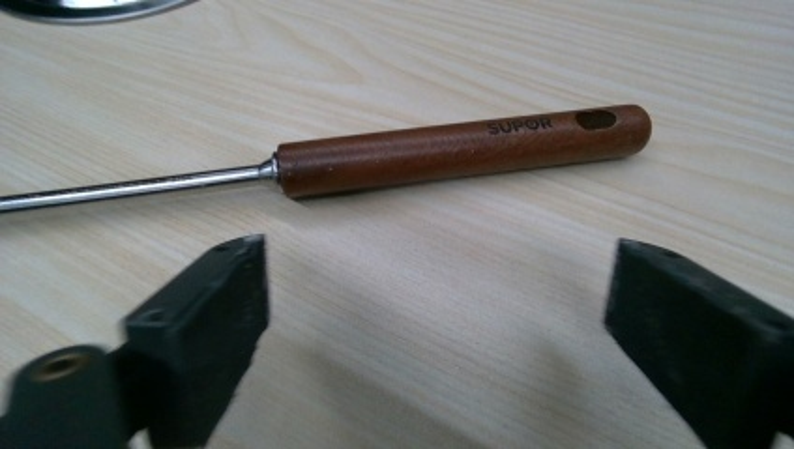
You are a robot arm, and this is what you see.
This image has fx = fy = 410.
### To grasp the brown wooden handle, what opening width is needed?
It measures about 0.7 inches.

### How long is the brown wooden handle in actual size?
I'd say 4.9 inches.

### Depth reading at the brown wooden handle?
5.1 inches from the camera.

